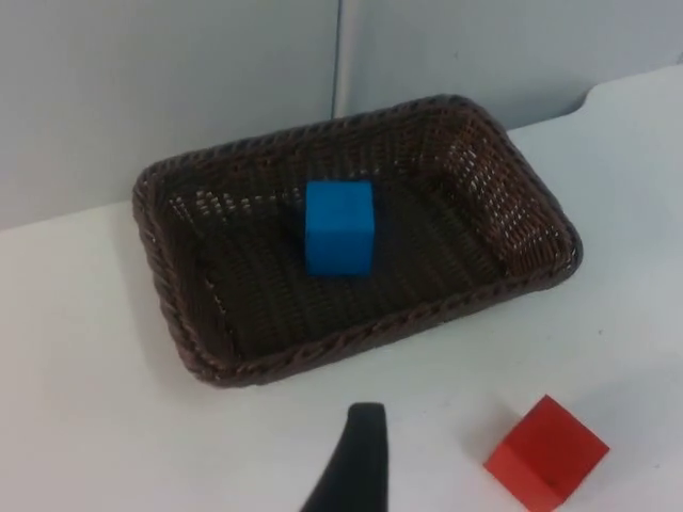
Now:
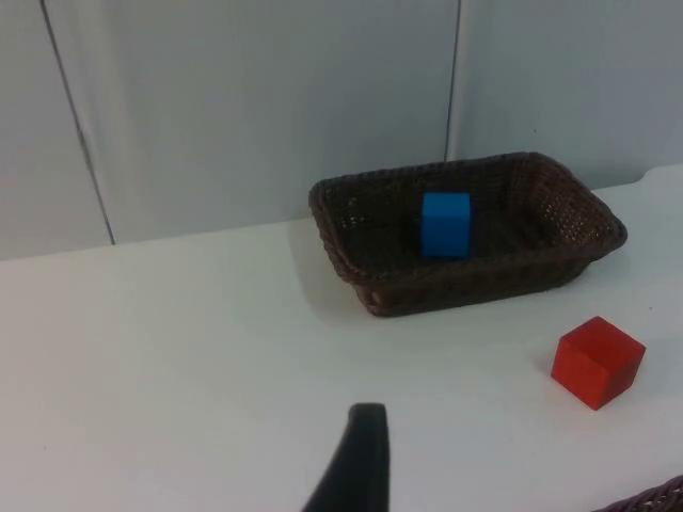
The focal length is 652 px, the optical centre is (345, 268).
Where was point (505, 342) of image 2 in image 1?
[423, 410]
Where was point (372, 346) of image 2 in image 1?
[245, 436]
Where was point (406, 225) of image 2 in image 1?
[283, 212]
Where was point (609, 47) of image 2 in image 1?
out of view
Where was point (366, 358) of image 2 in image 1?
[237, 462]
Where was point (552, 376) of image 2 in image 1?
[485, 466]
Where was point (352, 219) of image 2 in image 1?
[205, 212]
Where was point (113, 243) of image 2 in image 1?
out of view
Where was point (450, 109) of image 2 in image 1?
[339, 38]
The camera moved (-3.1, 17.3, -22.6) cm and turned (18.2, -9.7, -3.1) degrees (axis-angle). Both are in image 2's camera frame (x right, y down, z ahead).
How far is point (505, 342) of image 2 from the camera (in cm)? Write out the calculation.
Same point in image 1: (423, 410)
Lens distortion: small
Without the rotation = (423, 410) rotated by (-18.2, 9.7, 3.1) degrees = (543, 671)
Shift in y = 671 - 342 = 329 px
Pixels from centre = 671 - 268 = 403 px
Depth = (focal length * move down - pixels from centre * move ahead) / shift = (652 * 17.3 - 403 * (-22.6)) / 329 = (11279.6 - (-9107.8)) / 329 = 20387.4 / 329 = 62.0 cm
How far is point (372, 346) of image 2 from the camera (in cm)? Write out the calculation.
Same point in image 1: (245, 436)
Lens distortion: small
Without the rotation = (245, 436) rotated by (-18.2, 9.7, 3.1) degrees = (334, 678)
Shift in y = 678 - 346 = 332 px
Pixels from centre = 678 - 268 = 410 px
Depth = (focal length * move down - pixels from centre * move ahead) / shift = (652 * 17.3 - 410 * (-22.6)) / 332 = (11279.6 - (-9266)) / 332 = 20545.6 / 332 = 61.9 cm
